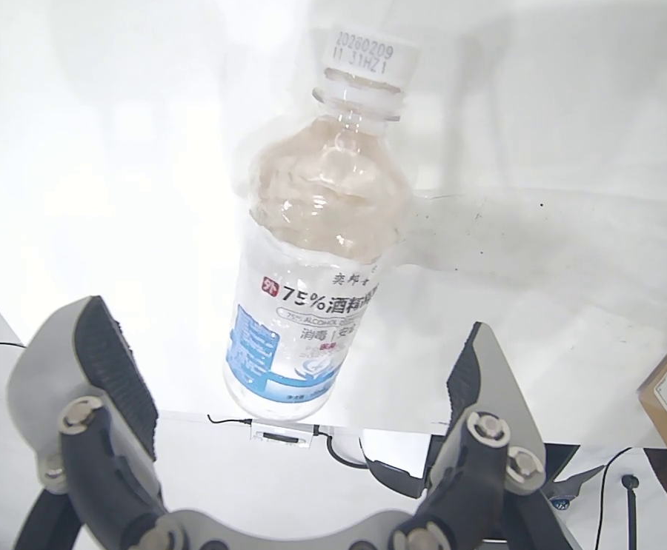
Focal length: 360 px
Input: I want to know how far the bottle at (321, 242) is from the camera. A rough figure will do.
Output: The depth at the bottle at (321, 242) is 0.13m.
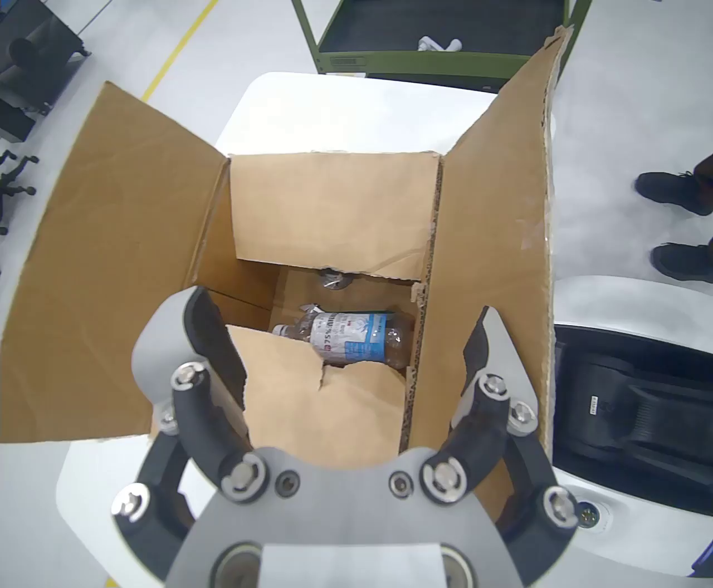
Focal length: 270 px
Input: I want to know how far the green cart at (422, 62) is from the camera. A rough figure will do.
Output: The depth at the green cart at (422, 62) is 0.67m.
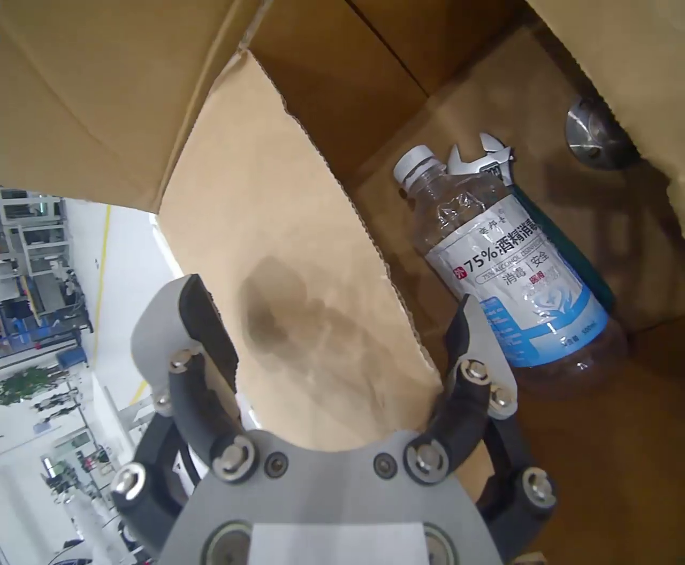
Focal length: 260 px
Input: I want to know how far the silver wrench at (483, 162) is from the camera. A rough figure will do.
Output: The depth at the silver wrench at (483, 162) is 0.18m.
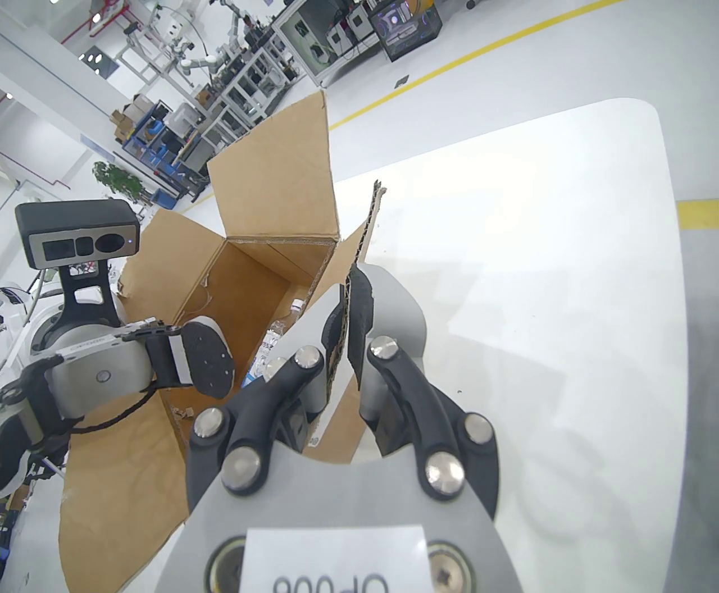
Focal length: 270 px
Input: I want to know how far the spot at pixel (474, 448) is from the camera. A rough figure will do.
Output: The depth at the spot at pixel (474, 448) is 0.06m.
